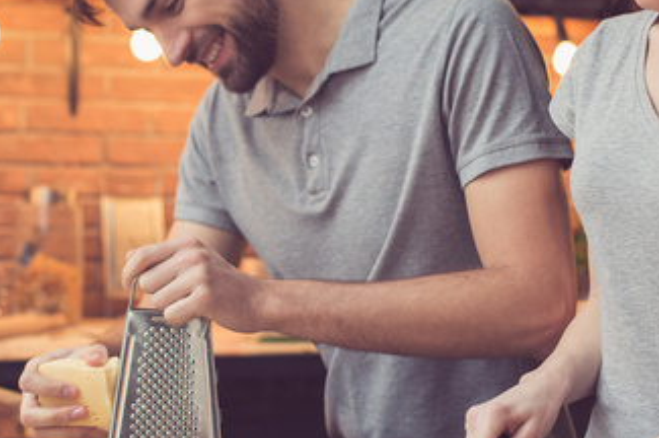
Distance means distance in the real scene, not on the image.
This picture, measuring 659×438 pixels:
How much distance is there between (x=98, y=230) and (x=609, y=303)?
2520 millimetres

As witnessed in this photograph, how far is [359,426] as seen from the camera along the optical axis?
7.12ft

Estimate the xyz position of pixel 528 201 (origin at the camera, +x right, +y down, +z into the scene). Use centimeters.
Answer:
(25, -2, 202)

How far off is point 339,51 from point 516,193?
13.5 inches

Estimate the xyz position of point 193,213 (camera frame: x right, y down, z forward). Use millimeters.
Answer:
(-201, -8, 2425)

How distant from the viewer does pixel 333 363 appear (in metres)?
2.22

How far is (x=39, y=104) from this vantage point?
4019 mm

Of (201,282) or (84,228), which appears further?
(84,228)

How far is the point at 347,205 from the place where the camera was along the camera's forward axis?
216cm

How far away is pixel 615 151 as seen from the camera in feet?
5.57

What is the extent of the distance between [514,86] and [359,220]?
0.90 ft

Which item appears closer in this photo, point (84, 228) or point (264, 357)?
point (264, 357)

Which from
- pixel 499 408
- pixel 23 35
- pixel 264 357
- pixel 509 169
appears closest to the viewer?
pixel 499 408

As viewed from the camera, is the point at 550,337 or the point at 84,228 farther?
the point at 84,228

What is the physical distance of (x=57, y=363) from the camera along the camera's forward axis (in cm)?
203

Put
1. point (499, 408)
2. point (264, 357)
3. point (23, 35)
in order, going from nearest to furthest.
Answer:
point (499, 408) → point (264, 357) → point (23, 35)

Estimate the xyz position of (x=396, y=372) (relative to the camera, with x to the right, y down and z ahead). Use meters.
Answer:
(0.09, 0.20, 2.13)

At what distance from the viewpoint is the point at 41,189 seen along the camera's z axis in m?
3.82

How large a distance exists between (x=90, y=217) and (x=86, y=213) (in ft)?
0.05

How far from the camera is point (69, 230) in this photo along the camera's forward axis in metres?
3.82

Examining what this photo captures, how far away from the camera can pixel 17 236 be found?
402cm

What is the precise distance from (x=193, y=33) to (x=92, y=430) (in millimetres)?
551

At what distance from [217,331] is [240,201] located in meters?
1.40
